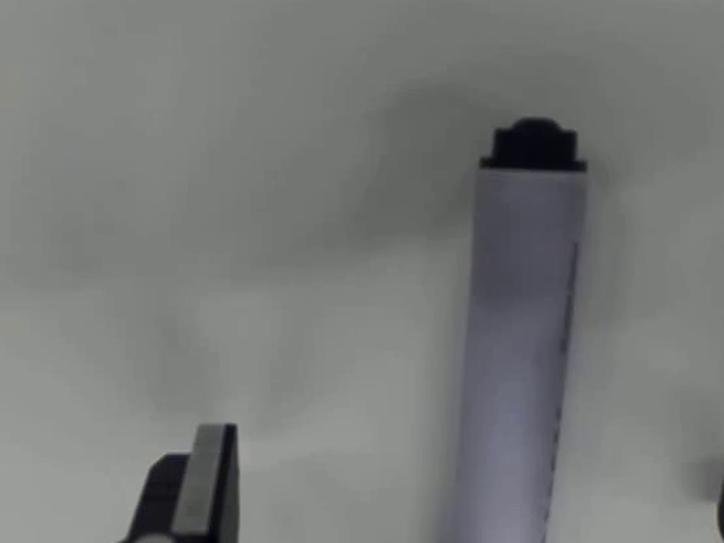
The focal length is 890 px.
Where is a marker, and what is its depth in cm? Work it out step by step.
Position in the image: (516, 401)
Edges: (458, 390), (564, 400)
Apparent span = sqrt((564 - 458)^2 + (400 - 390)^2) = 106 px
Actual span ≈ 1.7 cm
Depth = focal length * actual span / apparent span = 890 * 1.7 / 106 = 14.3 cm
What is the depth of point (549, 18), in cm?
14.8
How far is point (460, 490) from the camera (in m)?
0.15
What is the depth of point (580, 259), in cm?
15.5
